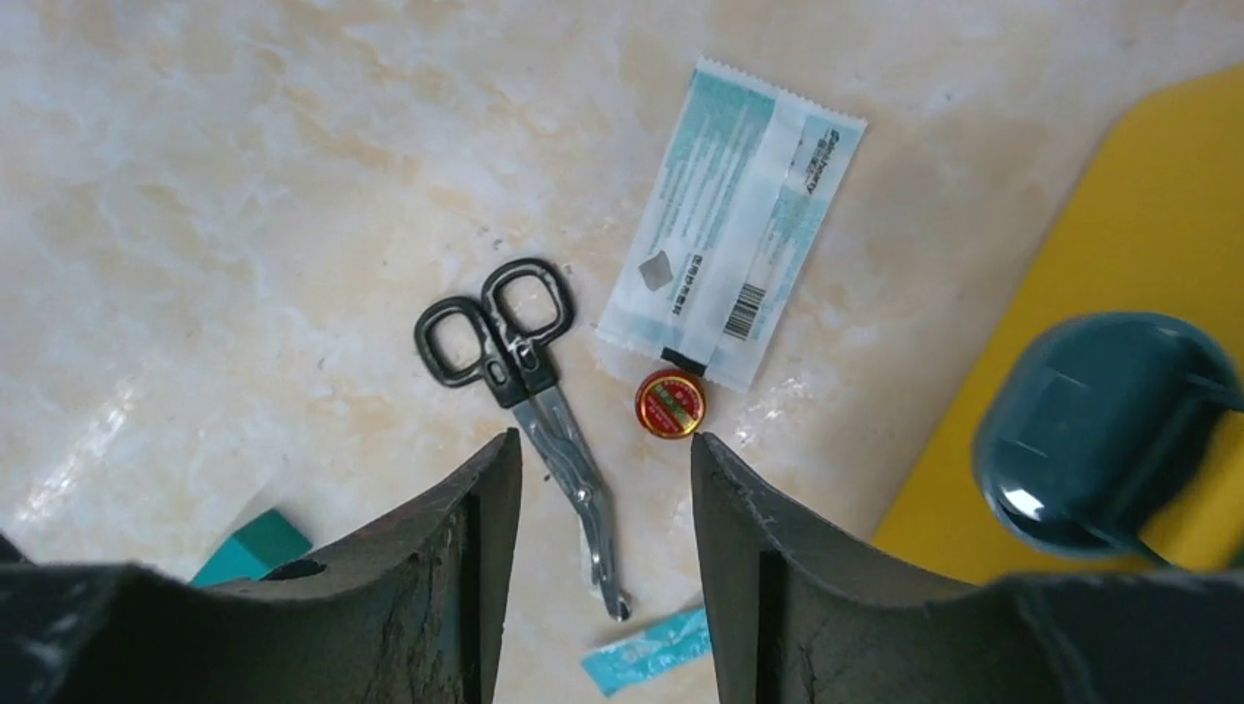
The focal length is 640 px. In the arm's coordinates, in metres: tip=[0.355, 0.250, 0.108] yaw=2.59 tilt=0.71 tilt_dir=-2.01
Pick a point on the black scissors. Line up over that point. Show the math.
Black scissors: pixel (515, 370)
Going straight down, the gripper lands at: (633, 372)
Offset right in the image ≈ -0.044 m
Offset up in the image ≈ 0.000 m
Image right, in the arm's axes = (cos(yaw), sin(yaw)) = (cos(2.59), sin(2.59)) = (-0.852, 0.524)
Image up, in the arm's axes = (-sin(yaw), cos(yaw)) = (-0.524, -0.852)
Move = offset right · image right + offset up · image up = -0.044 · (-0.852, 0.524) + 0.000 · (-0.524, -0.852) = (0.037, -0.023) m
Target = tip + move = (0.355, 0.250) + (0.037, -0.023) = (0.392, 0.227) m
Distance to move = √(0.037² + (-0.023)²) = 0.044 m
Lined up to begin with (within 0.02 m)? 0.044 ≥ 0.02, so no
